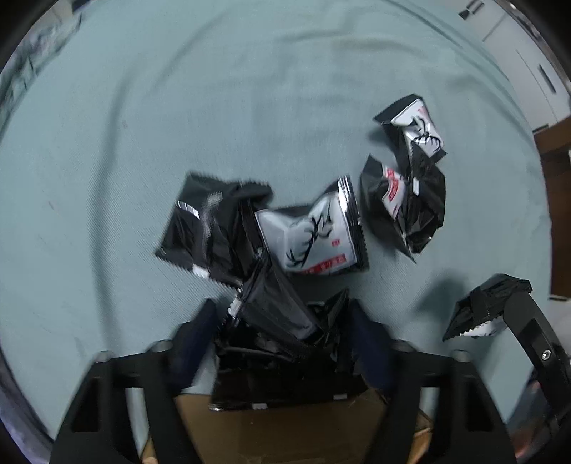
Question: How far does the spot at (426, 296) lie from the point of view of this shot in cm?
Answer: About 14.4 centimetres.

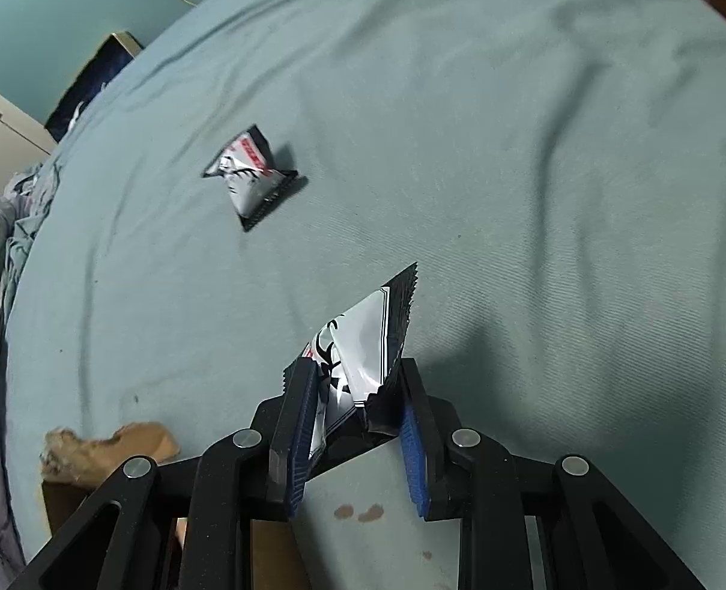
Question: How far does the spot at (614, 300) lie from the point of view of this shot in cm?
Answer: About 14.8 centimetres.

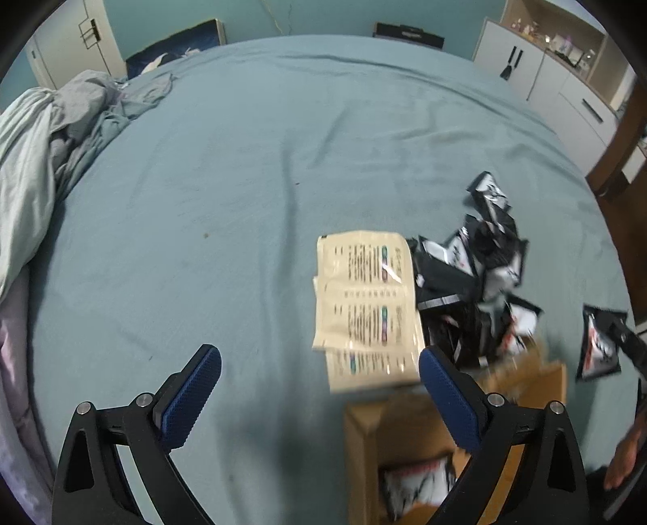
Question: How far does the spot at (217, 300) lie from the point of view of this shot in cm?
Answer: About 20.0 centimetres.

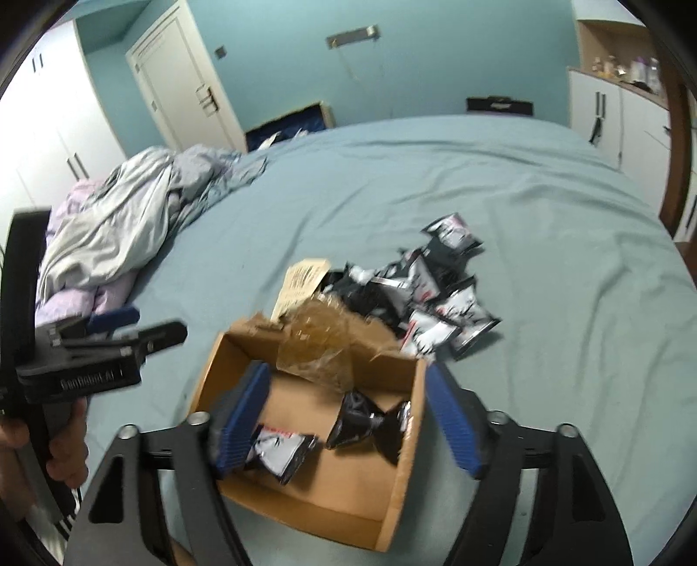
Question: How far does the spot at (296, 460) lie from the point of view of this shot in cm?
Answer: About 18.0 centimetres.

